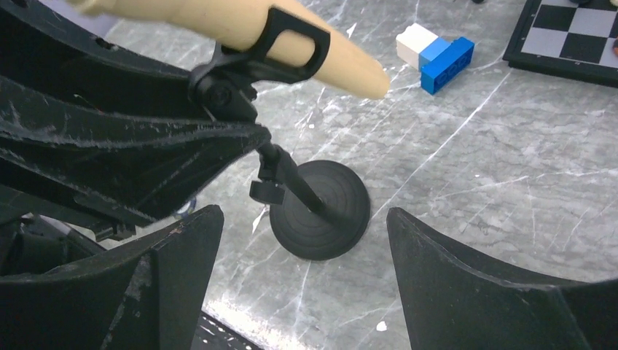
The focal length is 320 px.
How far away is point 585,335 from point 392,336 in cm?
28.6

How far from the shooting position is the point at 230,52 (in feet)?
0.48

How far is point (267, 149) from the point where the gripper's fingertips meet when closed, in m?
0.08

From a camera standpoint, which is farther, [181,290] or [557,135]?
[557,135]

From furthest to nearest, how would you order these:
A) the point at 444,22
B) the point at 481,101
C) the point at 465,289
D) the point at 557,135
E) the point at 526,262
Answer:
the point at 444,22 → the point at 481,101 → the point at 557,135 → the point at 526,262 → the point at 465,289

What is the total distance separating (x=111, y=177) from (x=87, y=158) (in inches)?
0.58

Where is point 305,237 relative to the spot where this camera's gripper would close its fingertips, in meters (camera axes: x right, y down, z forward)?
(-0.004, 0.051, 0.195)

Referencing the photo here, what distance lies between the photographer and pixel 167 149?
151 millimetres

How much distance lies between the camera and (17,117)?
0.10 metres

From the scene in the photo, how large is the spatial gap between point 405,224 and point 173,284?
0.08 metres

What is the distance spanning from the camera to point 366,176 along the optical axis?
364 millimetres

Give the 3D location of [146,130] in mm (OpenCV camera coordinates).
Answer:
(-73, -19, 136)

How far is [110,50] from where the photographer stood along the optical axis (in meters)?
0.15

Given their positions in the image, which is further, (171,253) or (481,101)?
(481,101)

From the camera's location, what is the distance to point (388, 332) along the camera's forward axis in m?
0.30

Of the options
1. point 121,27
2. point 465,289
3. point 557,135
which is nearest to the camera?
point 465,289

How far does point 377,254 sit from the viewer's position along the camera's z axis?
12.89 inches

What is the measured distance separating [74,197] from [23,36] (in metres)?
0.07

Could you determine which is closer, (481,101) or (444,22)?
(481,101)

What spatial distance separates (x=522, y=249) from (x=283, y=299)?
0.24m

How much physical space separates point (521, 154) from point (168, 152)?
33.4 cm

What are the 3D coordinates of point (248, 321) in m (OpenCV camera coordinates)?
(-0.071, 0.159, 0.337)

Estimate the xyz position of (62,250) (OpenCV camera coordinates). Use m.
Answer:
(-0.335, 0.102, 0.414)

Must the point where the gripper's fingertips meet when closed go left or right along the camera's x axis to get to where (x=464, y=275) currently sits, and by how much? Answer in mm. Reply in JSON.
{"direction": "right", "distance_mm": 40}

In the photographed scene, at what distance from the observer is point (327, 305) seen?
1.056 feet

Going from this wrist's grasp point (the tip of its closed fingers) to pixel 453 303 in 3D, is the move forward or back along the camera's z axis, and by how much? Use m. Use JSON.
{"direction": "back", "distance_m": 0.072}

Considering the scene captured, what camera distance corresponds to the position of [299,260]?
34.8 cm
